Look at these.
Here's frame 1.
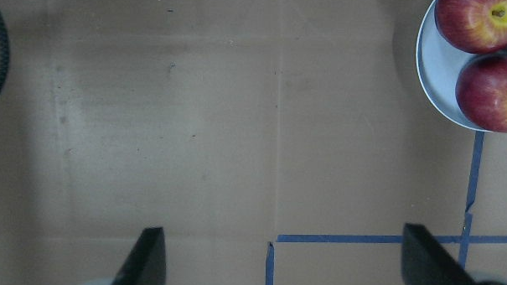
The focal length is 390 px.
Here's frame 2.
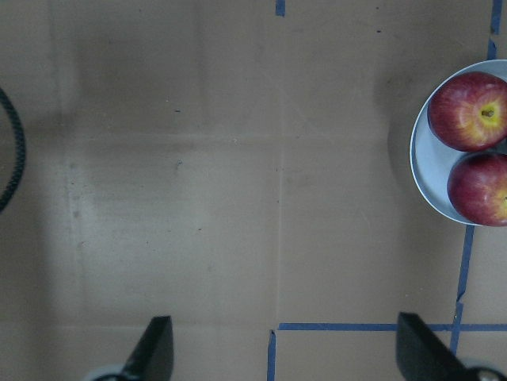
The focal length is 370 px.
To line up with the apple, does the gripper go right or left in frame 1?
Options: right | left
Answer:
right
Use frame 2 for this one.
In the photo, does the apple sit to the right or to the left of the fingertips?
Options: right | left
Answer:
right
